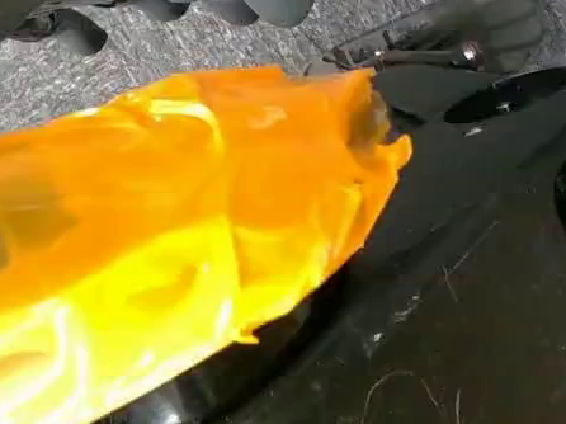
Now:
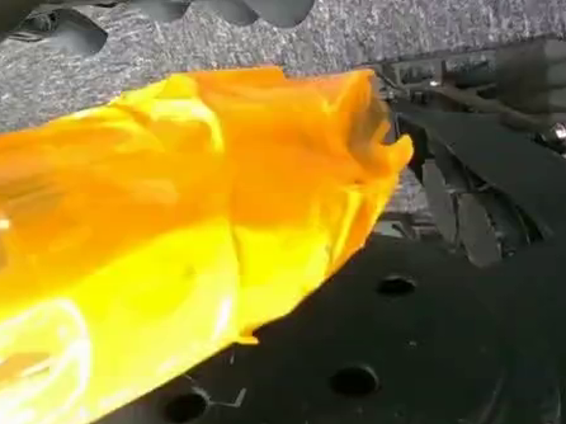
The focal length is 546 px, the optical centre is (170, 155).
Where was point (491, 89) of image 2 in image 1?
[437, 45]
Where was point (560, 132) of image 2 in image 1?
[467, 54]
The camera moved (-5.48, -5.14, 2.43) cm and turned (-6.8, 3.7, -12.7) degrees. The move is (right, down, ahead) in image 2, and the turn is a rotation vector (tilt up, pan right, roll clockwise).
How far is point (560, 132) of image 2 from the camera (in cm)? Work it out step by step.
Same point in image 1: (467, 54)
Lens distortion: small
With the camera's turn undone = (467, 54) rotated by (6.8, -3.7, 12.7) degrees = (450, 54)
Parallax in x = 450 - 560 = -110 px
Pixels from centre = 450 - 170 = 280 px
Depth = (focal length × move right - pixels from centre × move ahead) / parallax = (546 × (-5.48) - 280 × 2.43) / (-110) = (-2992.08 - 680.4) / (-110) = -3672.48 / (-110) = 33.4 cm
